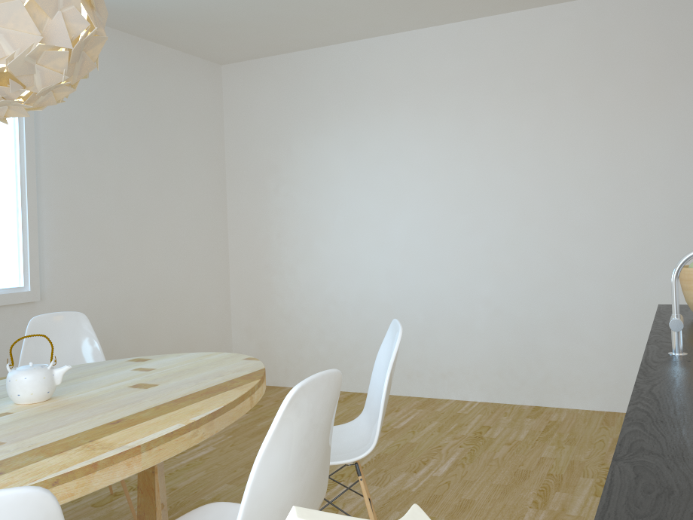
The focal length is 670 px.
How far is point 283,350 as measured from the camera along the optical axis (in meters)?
5.48

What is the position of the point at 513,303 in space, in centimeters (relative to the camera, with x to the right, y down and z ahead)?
(115, 30, 461)

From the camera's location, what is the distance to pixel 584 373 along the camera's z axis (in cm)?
442

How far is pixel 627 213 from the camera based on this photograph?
167 inches

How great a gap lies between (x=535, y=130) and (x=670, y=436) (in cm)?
390

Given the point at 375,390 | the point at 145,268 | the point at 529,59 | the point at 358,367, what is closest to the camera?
the point at 375,390

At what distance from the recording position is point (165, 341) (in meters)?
4.99

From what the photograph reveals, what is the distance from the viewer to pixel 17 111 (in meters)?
1.90

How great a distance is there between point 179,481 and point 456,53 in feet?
10.8

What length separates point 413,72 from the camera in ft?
15.9

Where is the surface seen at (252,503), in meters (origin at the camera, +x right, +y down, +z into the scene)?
(-0.20, 0.51, 1.44)

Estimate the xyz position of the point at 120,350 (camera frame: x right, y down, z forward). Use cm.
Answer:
(-154, 62, 460)

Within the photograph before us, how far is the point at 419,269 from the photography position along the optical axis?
491 centimetres

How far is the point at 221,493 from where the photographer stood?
3.27m

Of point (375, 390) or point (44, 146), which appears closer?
point (375, 390)

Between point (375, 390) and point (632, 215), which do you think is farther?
point (632, 215)

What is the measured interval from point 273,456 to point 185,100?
168 inches

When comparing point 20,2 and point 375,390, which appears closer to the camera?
point 20,2

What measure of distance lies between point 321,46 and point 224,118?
1073mm

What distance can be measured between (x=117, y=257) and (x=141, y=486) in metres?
2.37

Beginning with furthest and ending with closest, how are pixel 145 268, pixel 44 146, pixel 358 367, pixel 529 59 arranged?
pixel 358 367 > pixel 145 268 > pixel 529 59 > pixel 44 146

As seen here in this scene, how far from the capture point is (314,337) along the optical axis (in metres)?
5.34

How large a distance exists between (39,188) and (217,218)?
171 centimetres
